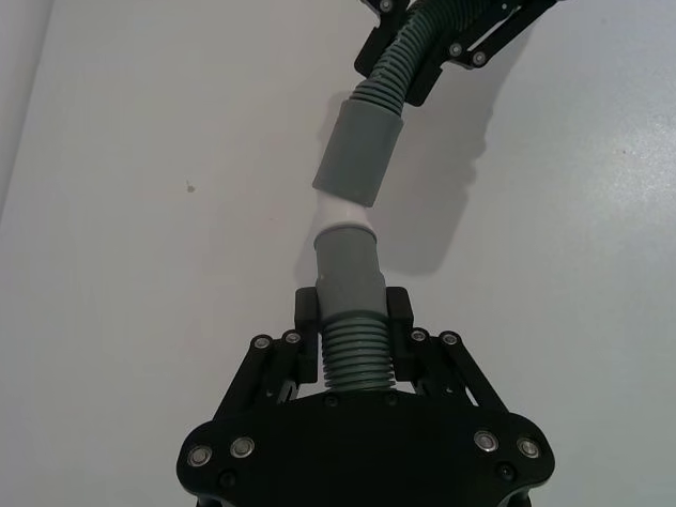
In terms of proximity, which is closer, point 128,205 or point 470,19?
point 470,19

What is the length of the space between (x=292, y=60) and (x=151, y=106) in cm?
11.5

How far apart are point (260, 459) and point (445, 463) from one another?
44 millimetres

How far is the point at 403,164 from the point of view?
24.2 centimetres

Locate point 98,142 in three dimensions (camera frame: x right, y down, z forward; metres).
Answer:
(-0.183, -0.085, 0.319)

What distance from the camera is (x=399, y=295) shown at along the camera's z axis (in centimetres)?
15.5

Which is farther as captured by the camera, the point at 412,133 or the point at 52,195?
the point at 52,195

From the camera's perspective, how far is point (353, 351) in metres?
0.143

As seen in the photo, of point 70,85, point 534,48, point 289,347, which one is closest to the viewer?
point 289,347

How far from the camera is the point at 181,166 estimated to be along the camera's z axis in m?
0.291

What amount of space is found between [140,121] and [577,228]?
29.8 cm

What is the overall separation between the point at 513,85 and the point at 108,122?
289 mm

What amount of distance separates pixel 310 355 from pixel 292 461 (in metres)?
0.048

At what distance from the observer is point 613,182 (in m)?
0.206

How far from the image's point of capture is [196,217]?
27.8 cm

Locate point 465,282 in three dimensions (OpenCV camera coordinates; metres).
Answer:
(0.066, 0.015, 0.217)

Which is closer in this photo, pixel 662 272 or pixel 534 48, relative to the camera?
pixel 662 272

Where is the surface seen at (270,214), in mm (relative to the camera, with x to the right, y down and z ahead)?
(-42, -24, 261)

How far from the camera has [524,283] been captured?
208 millimetres

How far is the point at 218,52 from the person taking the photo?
304 millimetres

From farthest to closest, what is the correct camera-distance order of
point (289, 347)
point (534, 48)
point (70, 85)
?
point (70, 85) → point (534, 48) → point (289, 347)

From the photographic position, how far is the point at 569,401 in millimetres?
191

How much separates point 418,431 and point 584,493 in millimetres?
130
